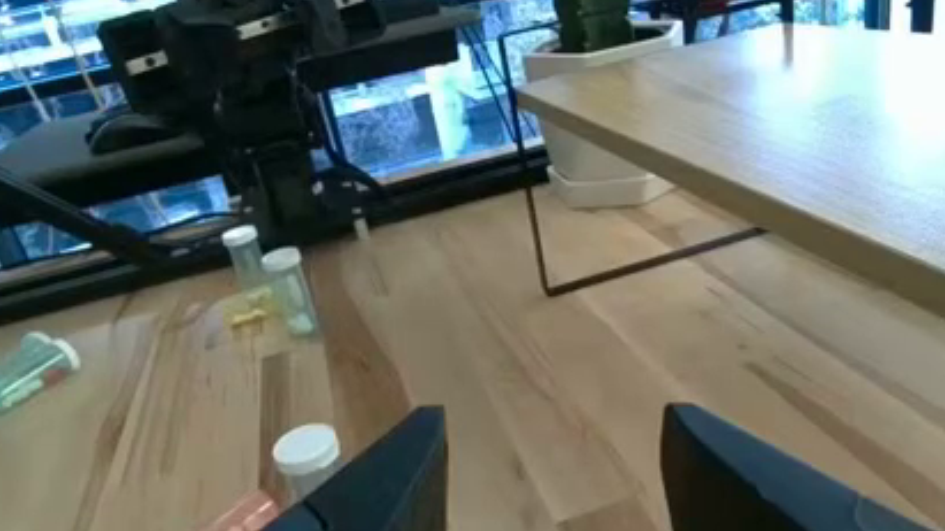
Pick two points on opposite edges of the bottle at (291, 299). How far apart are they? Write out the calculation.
Real size ≈ 6.4 cm
Edge pixels: (278, 249), (300, 333)
Size in pixels = √((300 - 278)² + (333 - 249)²) = 87 px
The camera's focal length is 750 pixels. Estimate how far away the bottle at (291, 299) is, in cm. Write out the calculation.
Depth = focal length · real size / size in pixels = 750 · 6.4 / 87 = 55.2 cm
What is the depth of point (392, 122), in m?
2.922
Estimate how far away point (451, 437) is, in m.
0.397
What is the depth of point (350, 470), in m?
0.082
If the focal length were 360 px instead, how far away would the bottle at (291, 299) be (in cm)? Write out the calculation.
Depth = focal length · real size / size in pixels = 360 · 6.4 / 87 = 26.5 cm
